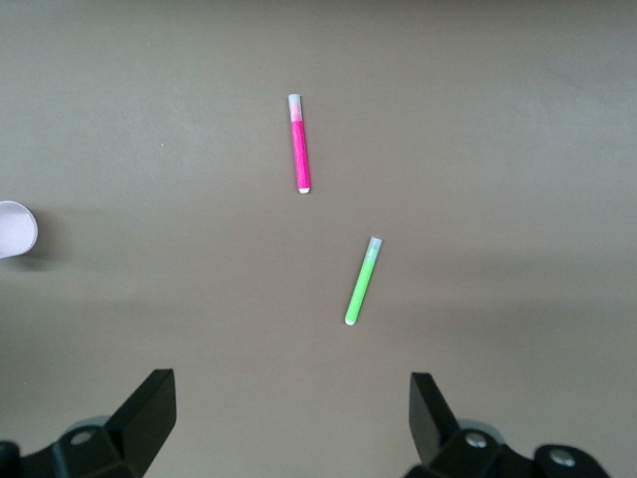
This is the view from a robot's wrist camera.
Input: Please report the distance between the lens and the green pen at (x=362, y=280). Tell me briefly.
Output: The depth is 57.2 centimeters.
Input: Determine the distance from the holder at (x=10, y=230) to the green pen at (x=362, y=280). Tell me briefly.
Output: Close to 49.6 centimeters.
Input: Where along the depth axis is the pink pen at (x=300, y=143), counting from the camera? Tell me briefly.
Output: 54.4 centimeters or so.
Input: Depth estimate for the holder at (x=10, y=230), please. Tell me briefly.
Output: It's 55.6 centimeters away.
